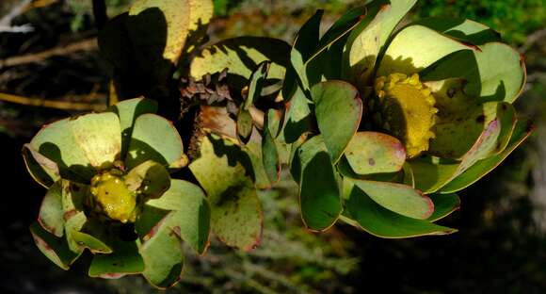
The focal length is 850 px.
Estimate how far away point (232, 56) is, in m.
0.365
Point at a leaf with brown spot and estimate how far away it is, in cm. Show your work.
Position in the image: (229, 192)
Edge pixels: (210, 135), (248, 250)
Size in pixels = √((248 − 210)² + (250 − 135)²) = 121 px
Physical size ≈ 5.2 cm
Depth = focal length × physical size / size in pixels = 850 × 5.2 / 121 = 36.5 cm
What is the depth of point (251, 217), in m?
0.356
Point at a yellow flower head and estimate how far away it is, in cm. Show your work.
Position in the image: (406, 110)
Edge pixels: (391, 74), (423, 151)
Size in pixels = √((423 − 391)² + (151 − 74)²) = 83 px
Physical size ≈ 3.3 cm
Depth = focal length × physical size / size in pixels = 850 × 3.3 / 83 = 33.8 cm
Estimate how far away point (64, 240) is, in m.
0.333
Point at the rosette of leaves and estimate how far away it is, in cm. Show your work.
Position in the image: (117, 193)
Edge pixels: (53, 123), (181, 270)
Size in pixels = √((181 − 53)² + (270 − 123)²) = 195 px
Physical size ≈ 7.9 cm
Depth = focal length × physical size / size in pixels = 850 × 7.9 / 195 = 34.4 cm
